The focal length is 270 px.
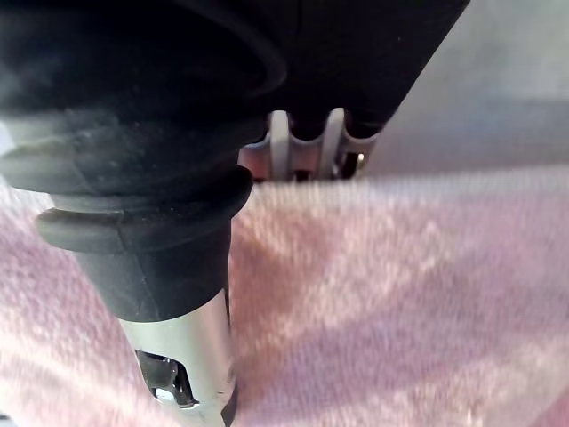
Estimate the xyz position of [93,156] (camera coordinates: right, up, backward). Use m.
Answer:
(-0.029, 0.011, -0.043)

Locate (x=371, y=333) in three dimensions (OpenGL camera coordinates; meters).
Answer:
(0.036, -0.042, -0.106)

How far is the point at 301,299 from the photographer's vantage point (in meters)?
0.101

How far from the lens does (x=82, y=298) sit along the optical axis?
0.304ft

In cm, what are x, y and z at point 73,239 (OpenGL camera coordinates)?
(-3.9, -0.3, -5.1)

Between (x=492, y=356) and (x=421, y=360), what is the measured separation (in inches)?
1.22

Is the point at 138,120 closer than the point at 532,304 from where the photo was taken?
Yes

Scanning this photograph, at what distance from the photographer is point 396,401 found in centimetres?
11.2

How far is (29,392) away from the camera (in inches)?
3.83

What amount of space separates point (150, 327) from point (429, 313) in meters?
0.100

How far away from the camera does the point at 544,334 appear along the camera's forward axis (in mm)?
110

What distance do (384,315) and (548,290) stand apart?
70 millimetres

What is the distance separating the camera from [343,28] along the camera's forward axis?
0.053 m

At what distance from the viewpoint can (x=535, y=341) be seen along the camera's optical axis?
0.111 meters

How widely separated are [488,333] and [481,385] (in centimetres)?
2.3

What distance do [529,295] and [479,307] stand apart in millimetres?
22

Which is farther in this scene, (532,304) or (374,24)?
(532,304)

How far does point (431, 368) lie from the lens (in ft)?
0.361

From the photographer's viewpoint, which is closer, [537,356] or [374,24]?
[374,24]

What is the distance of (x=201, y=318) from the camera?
2.71 inches

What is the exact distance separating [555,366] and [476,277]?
2.03 inches
